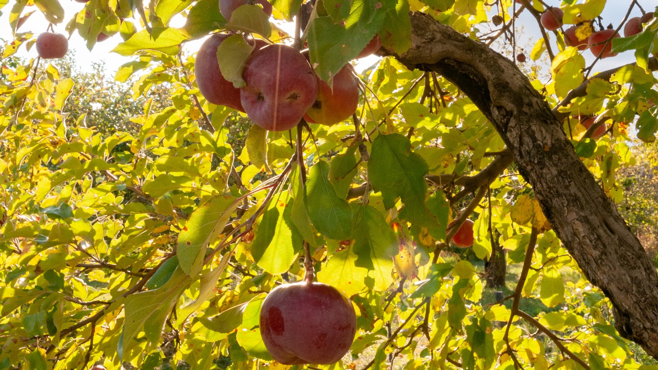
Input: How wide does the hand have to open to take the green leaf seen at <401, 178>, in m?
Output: 0.047
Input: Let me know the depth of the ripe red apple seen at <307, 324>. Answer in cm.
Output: 44.4
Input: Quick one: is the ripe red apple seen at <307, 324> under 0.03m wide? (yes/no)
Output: No.
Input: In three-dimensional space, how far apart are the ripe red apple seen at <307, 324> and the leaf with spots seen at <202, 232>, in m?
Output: 0.114
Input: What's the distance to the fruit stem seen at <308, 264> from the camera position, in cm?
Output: 46.6
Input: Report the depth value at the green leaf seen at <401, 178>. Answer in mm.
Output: 442
